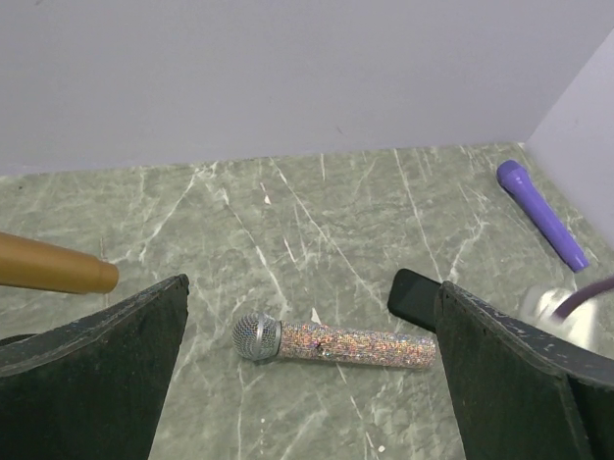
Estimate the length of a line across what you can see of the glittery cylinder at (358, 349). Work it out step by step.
Physical size ~ 3.5 cm
Edges: (357, 362), (360, 330)
Size in pixels = sqrt((360 - 357)**2 + (362 - 330)**2) = 32 px
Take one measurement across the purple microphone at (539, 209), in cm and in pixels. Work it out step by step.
Physical size ~ 23.1 cm
Edges: (501, 163), (587, 266)
Size in pixels = sqrt((587 - 501)**2 + (266 - 163)**2) = 134 px
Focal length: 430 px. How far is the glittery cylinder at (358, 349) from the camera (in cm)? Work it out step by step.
Depth = focal length * physical size / size in pixels = 430 * 3.5 / 32 = 47.0 cm
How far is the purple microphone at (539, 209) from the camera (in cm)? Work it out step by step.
Depth = focal length * physical size / size in pixels = 430 * 23.1 / 134 = 74.1 cm
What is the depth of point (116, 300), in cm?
46.5
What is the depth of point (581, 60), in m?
0.79
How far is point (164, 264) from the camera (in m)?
0.51
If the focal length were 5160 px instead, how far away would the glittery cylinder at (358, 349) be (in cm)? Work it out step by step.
Depth = focal length * physical size / size in pixels = 5160 * 3.5 / 32 = 564.4 cm
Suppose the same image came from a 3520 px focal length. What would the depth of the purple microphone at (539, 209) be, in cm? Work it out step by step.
Depth = focal length * physical size / size in pixels = 3520 * 23.1 / 134 = 606.8 cm
